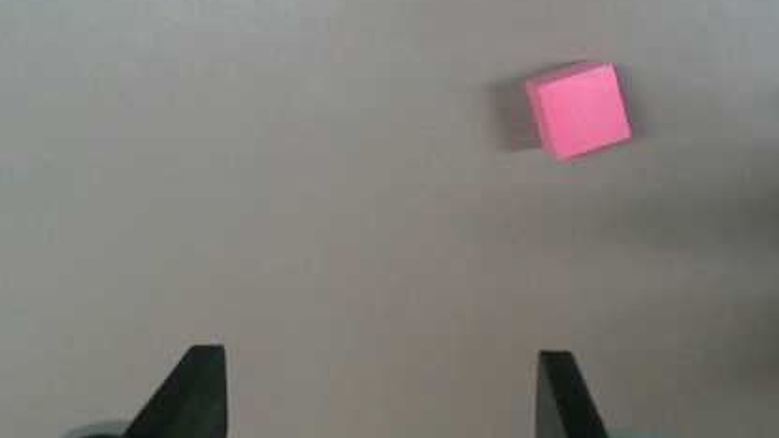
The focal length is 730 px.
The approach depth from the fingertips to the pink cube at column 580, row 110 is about 39.7 cm.
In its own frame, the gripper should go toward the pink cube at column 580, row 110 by 12.6 cm right and 4.3 cm up.
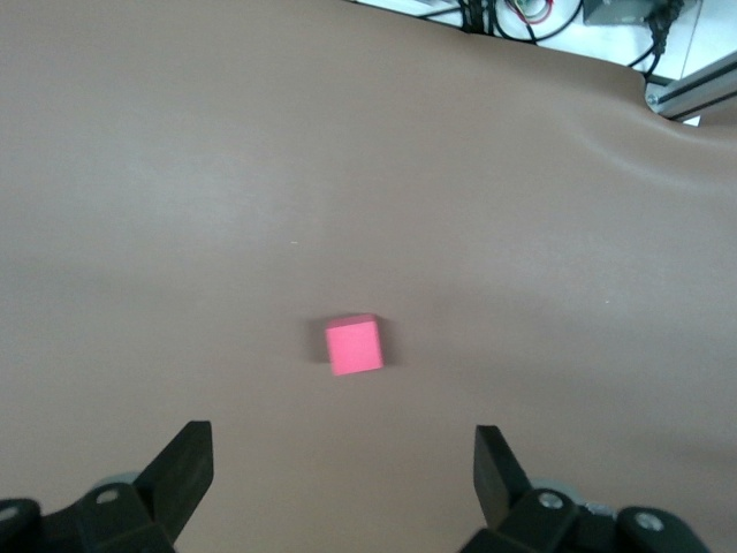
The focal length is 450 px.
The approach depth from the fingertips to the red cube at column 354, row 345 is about 37.8 cm.
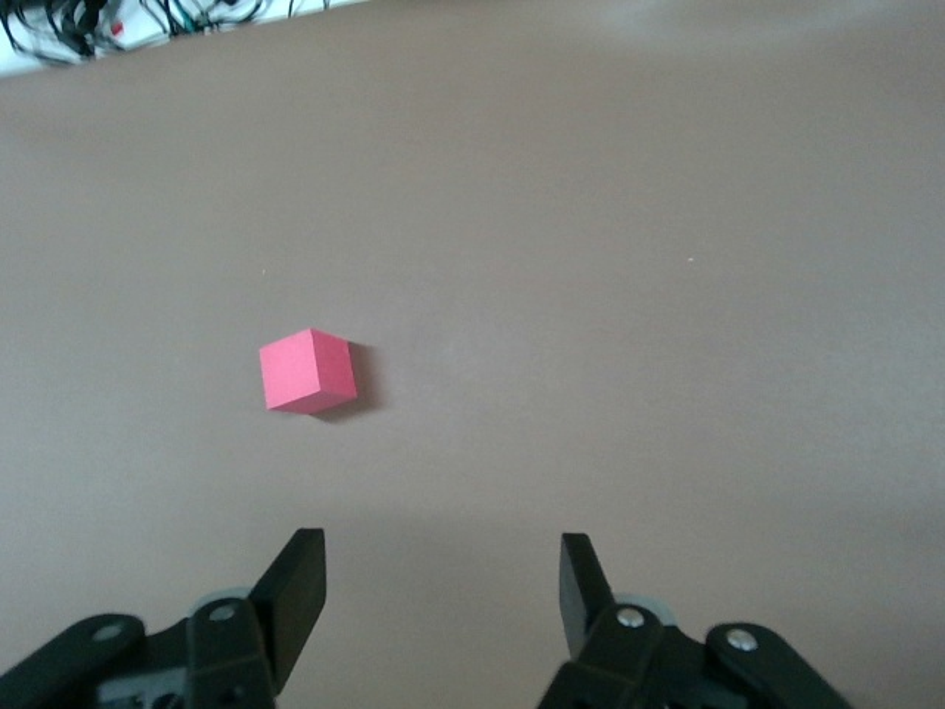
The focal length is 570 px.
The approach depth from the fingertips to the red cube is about 33.8 cm.
